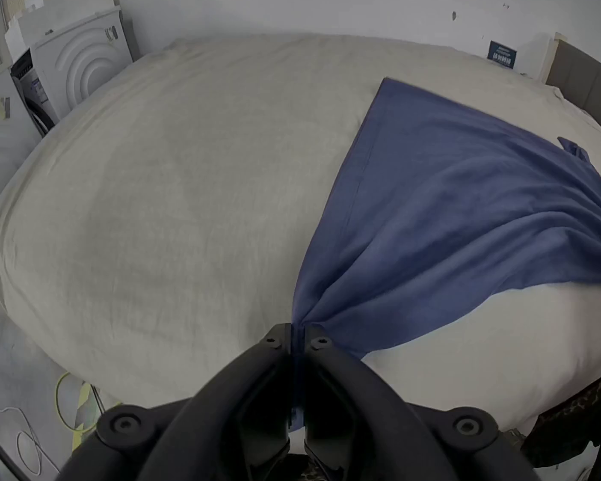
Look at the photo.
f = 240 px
**The spot at (x=239, y=139): less than 69 cm from camera? True or false?**
True

**Give the depth of the spot at (x=194, y=384) relative to the camera. A rough figure will do.**
The spot at (x=194, y=384) sits about 14 cm away.

**Please report the distance between the lens and the spot at (x=398, y=168). A rough figure will do.**
It's roughly 24 cm from the lens.

**What depth does the camera see the spot at (x=310, y=43) at? A rough figure will do.**
It's roughly 59 cm from the lens.

**Is the spot at (x=256, y=215) more remote from the camera than the spot at (x=380, y=122)? True or false?**
False

